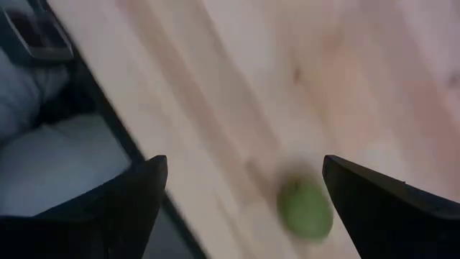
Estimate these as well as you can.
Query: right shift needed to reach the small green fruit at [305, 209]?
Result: Yes.
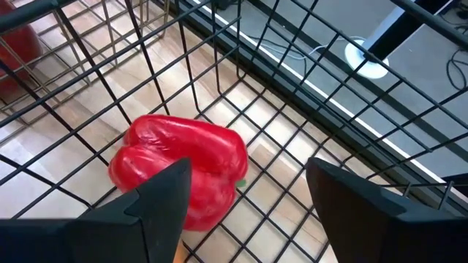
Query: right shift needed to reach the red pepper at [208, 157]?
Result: No.
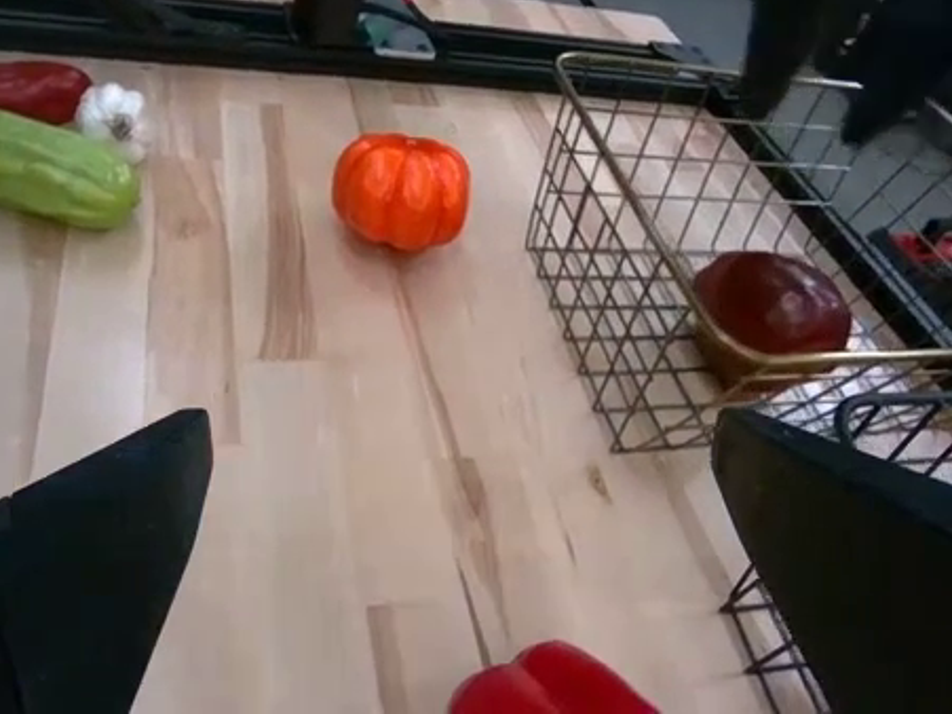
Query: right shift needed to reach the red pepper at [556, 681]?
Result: Yes.
